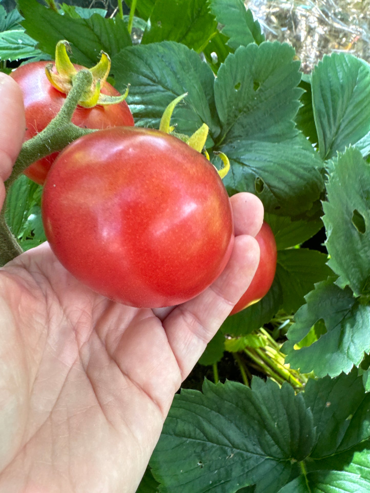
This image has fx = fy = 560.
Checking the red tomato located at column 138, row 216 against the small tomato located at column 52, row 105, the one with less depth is the red tomato.
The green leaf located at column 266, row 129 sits 30.5 cm from the camera.
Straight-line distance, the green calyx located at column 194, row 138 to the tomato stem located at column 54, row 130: 5.6 cm.
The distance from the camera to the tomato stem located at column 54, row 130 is 21.5 cm.
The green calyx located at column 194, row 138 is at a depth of 23.1 cm.
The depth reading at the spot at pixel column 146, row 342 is 26.4 cm.
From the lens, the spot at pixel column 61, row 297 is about 26.4 cm away.
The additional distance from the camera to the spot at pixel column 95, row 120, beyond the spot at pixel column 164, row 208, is 3.7 cm.
